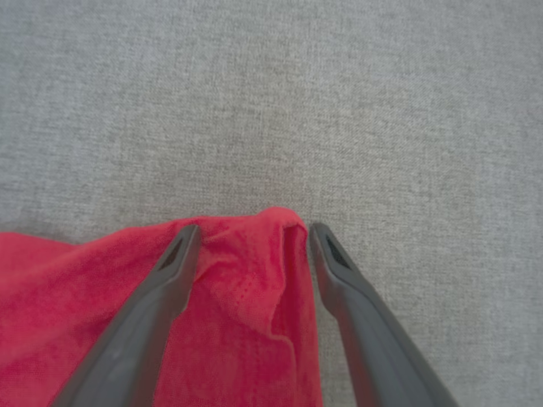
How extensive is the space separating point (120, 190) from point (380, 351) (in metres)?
0.09

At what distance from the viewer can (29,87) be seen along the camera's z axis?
0.10 meters

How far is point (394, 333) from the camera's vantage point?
0.06 meters

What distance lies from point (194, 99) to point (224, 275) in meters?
0.07

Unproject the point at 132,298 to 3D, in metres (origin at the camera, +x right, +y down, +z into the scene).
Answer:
(-0.036, 0.025, 0.070)

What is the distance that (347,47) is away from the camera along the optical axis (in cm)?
12.0

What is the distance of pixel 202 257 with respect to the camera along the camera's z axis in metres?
0.10

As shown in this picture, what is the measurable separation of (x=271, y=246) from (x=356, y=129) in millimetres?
58

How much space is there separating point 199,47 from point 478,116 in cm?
12.0

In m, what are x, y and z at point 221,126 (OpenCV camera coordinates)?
(-0.019, -0.028, 0.105)

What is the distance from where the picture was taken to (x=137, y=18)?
110 millimetres

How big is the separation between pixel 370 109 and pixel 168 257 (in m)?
0.10

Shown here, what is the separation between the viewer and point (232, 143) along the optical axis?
104 mm

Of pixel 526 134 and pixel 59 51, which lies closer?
pixel 59 51

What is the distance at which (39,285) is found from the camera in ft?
0.28

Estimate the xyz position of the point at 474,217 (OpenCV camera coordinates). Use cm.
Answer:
(8.2, 0.6, 11.3)

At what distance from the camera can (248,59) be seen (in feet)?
0.37

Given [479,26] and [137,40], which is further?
[479,26]

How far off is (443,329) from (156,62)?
0.487 feet

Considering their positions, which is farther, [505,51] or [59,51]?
[505,51]

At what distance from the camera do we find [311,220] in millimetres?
103
